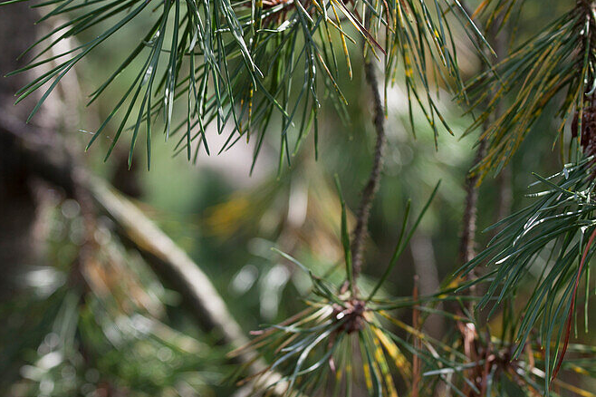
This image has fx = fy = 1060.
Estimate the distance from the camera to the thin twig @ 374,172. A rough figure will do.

Close to 62 centimetres.

